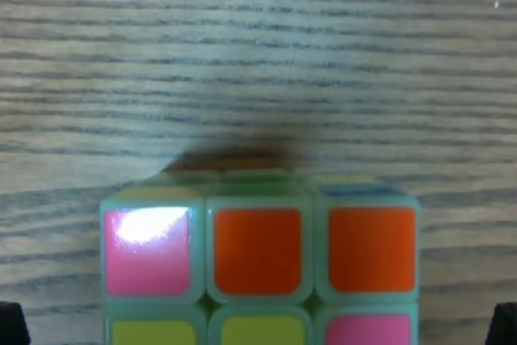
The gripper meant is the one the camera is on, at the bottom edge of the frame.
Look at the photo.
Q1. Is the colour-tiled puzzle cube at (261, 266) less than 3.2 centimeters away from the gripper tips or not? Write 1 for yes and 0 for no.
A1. 1

